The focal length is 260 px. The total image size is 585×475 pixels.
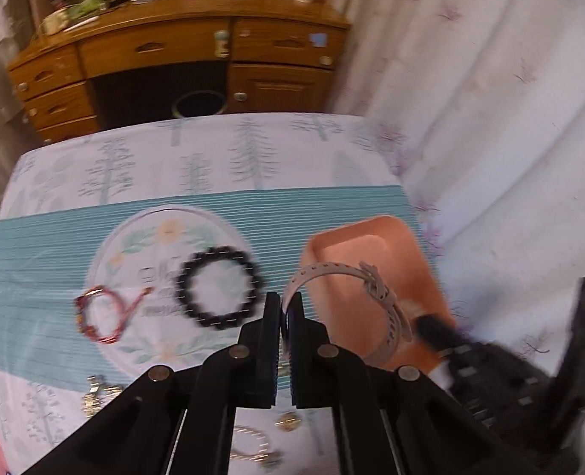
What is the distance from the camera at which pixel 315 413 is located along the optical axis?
0.22 m

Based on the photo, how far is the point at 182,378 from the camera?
2.63 inches

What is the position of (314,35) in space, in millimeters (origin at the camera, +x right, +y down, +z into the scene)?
(72, -604, 612)

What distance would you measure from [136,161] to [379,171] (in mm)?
361

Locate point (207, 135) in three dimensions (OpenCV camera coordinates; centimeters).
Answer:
(-12.6, -15.0, 35.2)

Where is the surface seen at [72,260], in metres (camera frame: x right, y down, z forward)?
(-0.266, 0.031, 0.234)

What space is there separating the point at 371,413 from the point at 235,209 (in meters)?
0.28

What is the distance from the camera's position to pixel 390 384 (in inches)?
2.54

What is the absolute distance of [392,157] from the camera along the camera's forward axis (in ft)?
2.14

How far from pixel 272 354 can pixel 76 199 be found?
35.5 cm

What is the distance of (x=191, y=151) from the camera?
33.5cm

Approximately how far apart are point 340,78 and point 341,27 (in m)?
0.18

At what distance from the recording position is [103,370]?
0.19m

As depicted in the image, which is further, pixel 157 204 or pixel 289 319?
pixel 157 204

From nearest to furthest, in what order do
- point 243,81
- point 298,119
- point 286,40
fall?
point 298,119 → point 286,40 → point 243,81

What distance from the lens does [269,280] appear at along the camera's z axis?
0.28 metres

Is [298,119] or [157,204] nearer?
[157,204]

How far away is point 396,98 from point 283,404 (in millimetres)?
623

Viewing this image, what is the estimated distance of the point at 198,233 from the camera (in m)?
0.28

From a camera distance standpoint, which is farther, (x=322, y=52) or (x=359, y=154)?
(x=322, y=52)

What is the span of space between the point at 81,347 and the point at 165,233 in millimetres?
171

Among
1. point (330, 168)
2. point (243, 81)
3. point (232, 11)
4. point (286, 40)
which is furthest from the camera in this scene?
point (243, 81)

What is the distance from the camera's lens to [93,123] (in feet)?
2.28
